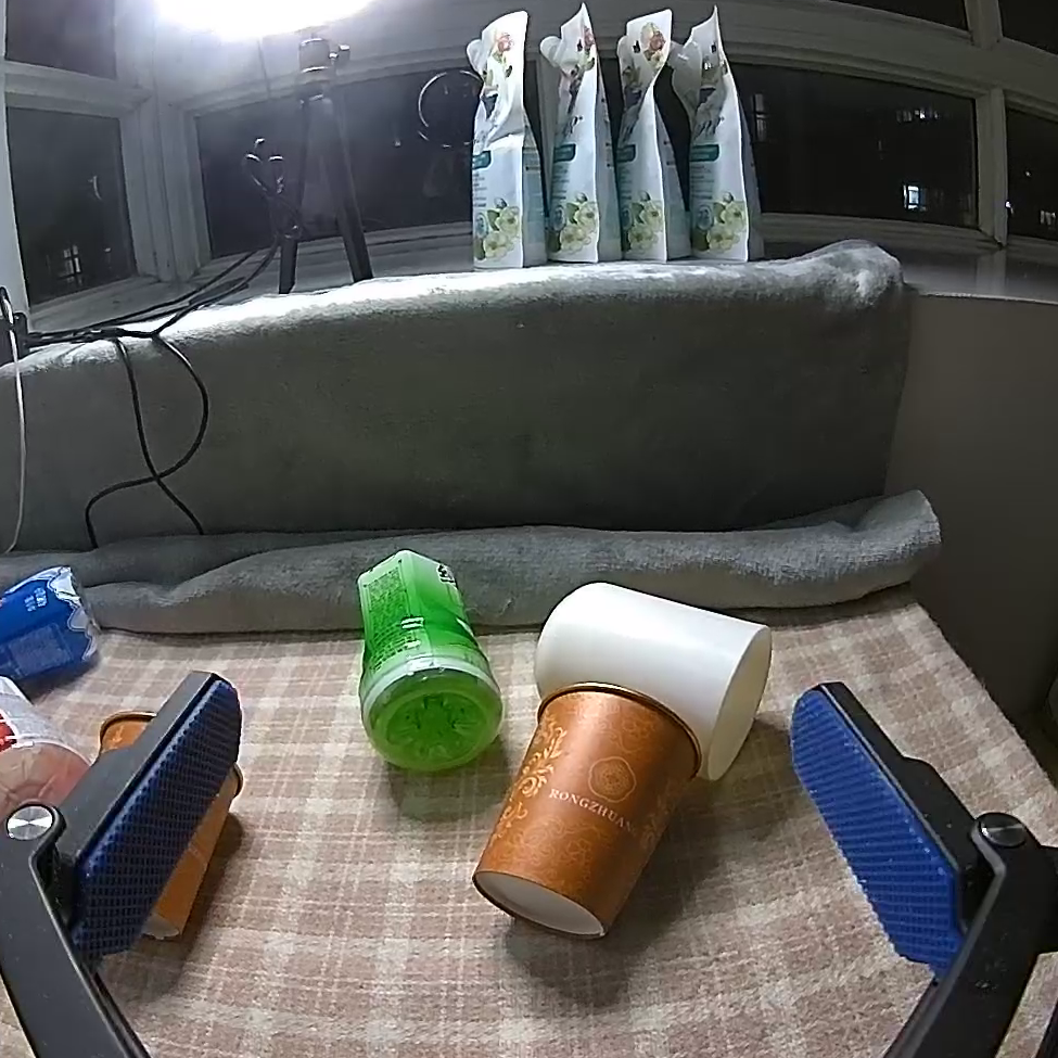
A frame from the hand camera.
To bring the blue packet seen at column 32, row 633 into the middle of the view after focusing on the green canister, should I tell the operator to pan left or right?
Left.
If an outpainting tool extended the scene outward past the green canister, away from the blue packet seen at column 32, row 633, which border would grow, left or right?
Right.
